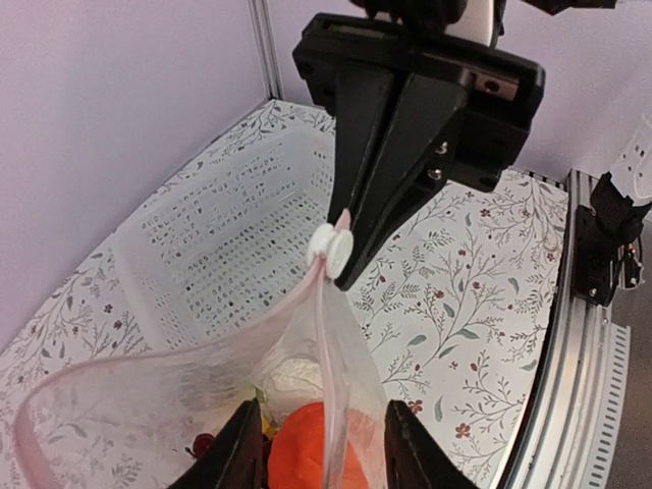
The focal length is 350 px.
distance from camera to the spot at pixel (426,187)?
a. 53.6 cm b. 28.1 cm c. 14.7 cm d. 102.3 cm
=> c.
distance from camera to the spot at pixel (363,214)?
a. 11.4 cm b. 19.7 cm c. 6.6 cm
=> a.
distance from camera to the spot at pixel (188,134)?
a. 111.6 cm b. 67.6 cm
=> b.
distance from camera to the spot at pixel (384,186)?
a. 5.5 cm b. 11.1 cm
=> b.
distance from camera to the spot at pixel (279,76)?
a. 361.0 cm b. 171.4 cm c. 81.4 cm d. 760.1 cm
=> c.
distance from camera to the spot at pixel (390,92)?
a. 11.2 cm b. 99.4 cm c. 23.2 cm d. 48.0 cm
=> a.
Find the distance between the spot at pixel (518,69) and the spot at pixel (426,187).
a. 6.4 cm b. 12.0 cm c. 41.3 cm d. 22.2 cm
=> a.
